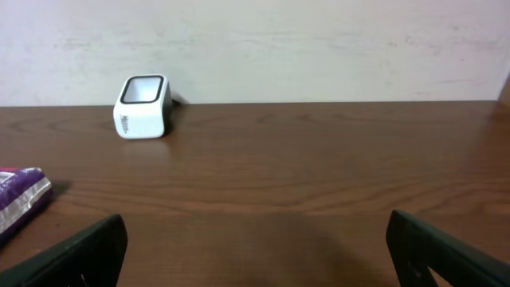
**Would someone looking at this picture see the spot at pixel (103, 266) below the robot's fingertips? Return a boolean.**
true

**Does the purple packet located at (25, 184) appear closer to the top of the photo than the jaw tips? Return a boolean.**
true

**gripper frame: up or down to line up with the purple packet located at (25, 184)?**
down

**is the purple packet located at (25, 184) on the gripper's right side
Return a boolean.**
false

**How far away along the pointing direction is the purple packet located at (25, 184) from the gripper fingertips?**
18.5 centimetres

